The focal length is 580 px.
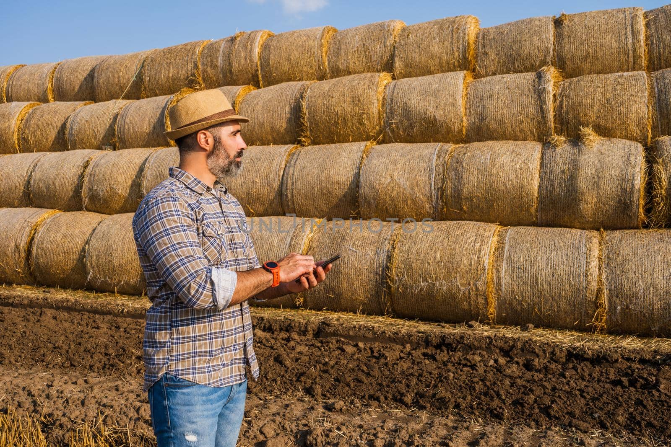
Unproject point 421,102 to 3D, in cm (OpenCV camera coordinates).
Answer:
(92, -129, 620)

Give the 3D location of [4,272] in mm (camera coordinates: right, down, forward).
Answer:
(-4337, 649, 7660)

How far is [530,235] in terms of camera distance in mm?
5219

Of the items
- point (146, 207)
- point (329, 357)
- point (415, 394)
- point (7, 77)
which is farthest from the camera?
point (7, 77)

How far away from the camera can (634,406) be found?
12.3ft

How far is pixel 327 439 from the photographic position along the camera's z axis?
355 centimetres

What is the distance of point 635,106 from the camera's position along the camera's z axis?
5.35 metres

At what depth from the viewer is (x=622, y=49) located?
573cm

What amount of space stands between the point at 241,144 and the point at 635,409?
9.80 feet

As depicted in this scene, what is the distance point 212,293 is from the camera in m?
2.14

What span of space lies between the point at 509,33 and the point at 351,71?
189 cm

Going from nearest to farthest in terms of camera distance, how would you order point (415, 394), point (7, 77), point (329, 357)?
point (415, 394), point (329, 357), point (7, 77)

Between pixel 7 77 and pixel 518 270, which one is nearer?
pixel 518 270

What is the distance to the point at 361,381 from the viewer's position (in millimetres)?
4426

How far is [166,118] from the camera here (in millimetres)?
7598

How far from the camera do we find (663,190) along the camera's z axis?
4.99 m

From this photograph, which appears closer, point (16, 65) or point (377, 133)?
point (377, 133)

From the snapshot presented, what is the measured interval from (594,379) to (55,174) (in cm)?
703

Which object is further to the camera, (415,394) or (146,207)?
(415,394)

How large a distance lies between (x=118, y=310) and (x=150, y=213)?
4.66 metres

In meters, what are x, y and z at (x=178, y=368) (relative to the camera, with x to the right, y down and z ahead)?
(-0.60, 0.56, 2.23)

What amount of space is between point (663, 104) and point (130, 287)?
5.89 meters

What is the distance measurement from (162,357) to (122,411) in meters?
2.18
